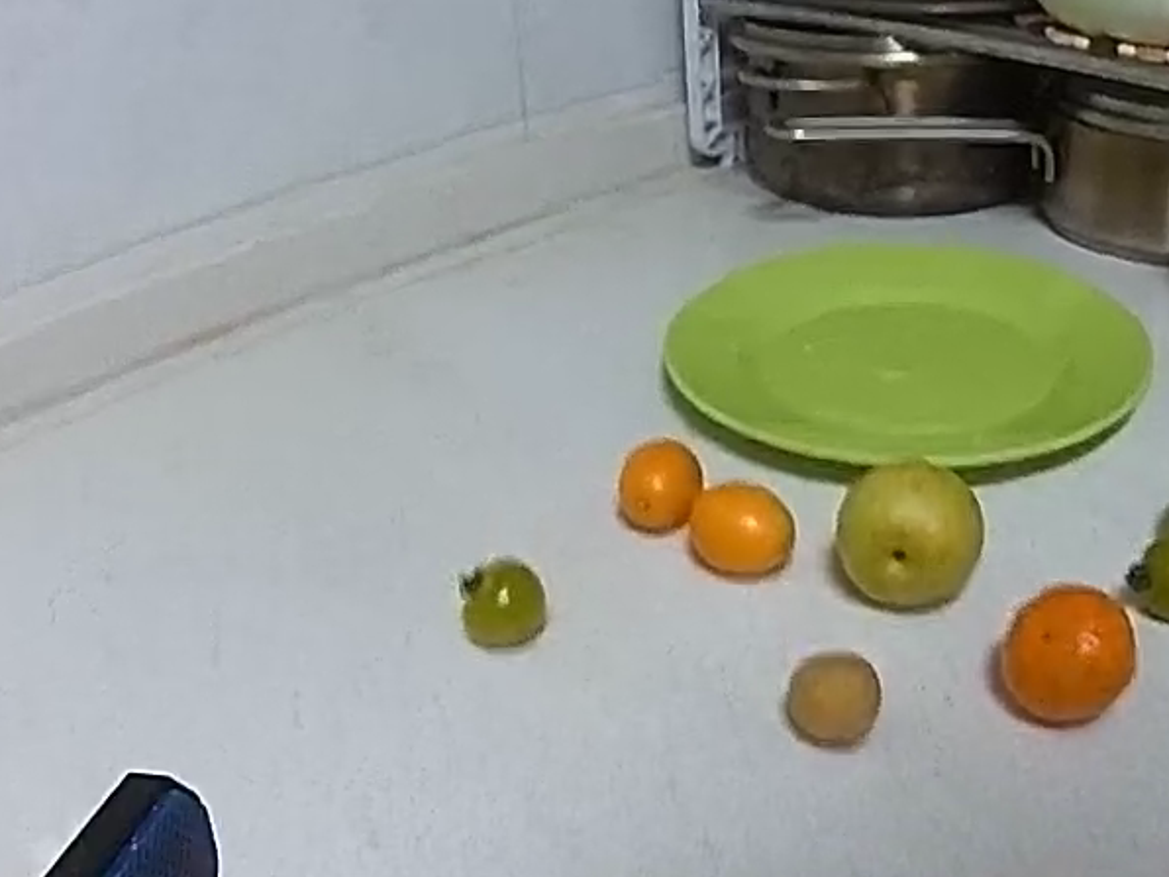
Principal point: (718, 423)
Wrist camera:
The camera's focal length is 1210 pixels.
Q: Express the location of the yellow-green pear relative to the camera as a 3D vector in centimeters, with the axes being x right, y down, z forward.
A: (6.3, 3.0, 38.0)
